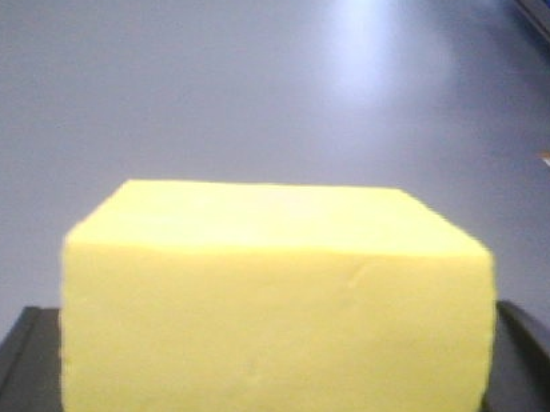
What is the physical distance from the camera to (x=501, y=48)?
7.536ft

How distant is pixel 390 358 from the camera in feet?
0.289

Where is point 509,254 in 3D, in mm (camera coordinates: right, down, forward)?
(544, 111, 1559)

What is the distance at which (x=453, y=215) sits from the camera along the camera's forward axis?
1.646 meters

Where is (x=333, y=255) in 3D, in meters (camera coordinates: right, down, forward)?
(0.007, 0.006, 0.084)

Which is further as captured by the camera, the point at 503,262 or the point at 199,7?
the point at 199,7

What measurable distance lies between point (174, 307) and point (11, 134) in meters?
1.863

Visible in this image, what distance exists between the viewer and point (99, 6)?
238.8 centimetres

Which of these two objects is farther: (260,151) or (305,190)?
(260,151)

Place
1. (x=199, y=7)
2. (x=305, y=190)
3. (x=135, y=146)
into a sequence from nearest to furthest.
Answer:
(x=305, y=190) < (x=135, y=146) < (x=199, y=7)

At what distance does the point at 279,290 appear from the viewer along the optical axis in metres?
0.085

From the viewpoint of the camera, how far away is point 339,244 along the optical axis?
84 mm

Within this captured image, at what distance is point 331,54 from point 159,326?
2.206m

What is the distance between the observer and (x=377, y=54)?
223.2 cm

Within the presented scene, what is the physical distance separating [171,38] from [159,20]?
141mm

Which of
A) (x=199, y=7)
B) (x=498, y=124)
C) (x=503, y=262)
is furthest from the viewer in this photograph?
(x=199, y=7)

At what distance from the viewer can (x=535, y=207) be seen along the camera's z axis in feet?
5.519

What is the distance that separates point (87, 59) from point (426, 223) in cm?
215.7

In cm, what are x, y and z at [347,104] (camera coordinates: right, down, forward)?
(22.0, -30.8, 198.7)

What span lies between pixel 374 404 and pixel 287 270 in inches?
0.88

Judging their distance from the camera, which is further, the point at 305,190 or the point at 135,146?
the point at 135,146

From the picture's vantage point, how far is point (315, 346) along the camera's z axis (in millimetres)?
87
